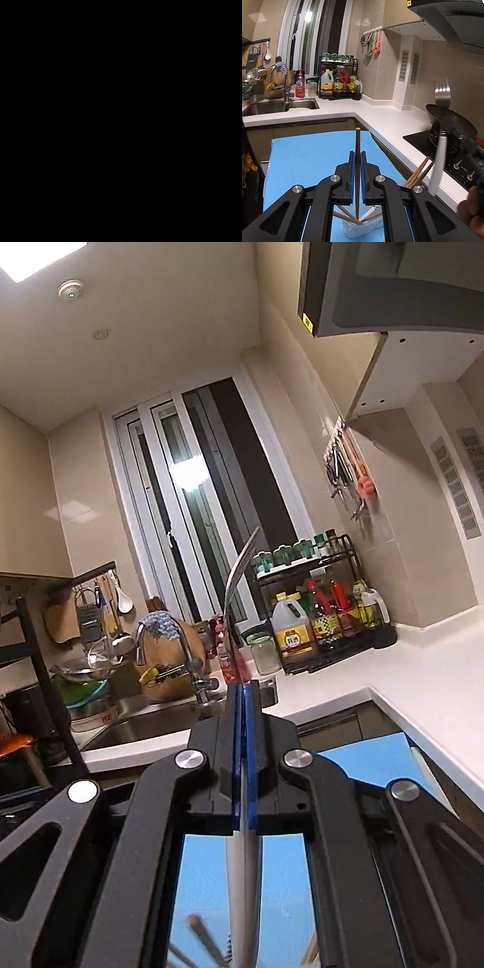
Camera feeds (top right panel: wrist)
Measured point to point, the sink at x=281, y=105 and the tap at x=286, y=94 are 0.109 m apart.
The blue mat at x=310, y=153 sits 0.477 m from the camera.
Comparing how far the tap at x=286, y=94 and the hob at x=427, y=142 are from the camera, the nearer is the hob.
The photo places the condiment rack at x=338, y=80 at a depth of 1.139 m.
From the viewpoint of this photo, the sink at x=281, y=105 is 0.934 m away.
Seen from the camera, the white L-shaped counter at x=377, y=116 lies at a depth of 0.862 m.
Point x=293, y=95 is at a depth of 1.006 m.
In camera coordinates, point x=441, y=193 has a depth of 0.307 m.
